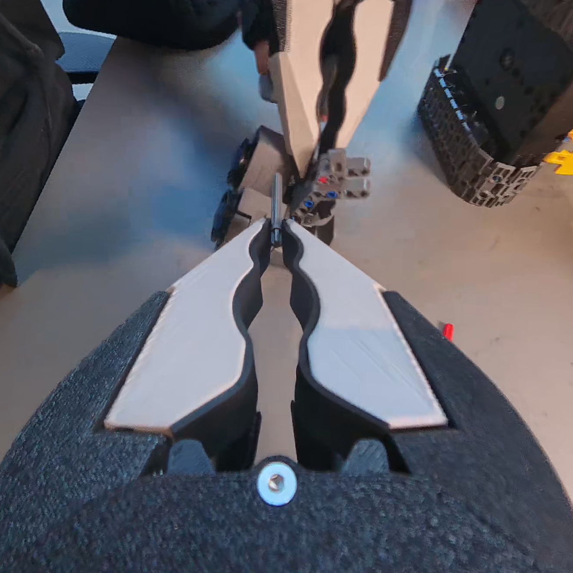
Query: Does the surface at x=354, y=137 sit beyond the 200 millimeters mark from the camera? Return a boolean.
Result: true
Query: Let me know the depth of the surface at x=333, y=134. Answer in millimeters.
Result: approximately 191 millimeters
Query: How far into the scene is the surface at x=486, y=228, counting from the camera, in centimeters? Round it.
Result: approximately 24 centimeters
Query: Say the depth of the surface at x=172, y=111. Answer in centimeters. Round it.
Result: approximately 28 centimeters
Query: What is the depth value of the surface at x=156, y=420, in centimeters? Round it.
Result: approximately 7 centimeters
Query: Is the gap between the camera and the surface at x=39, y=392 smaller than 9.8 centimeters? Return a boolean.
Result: false
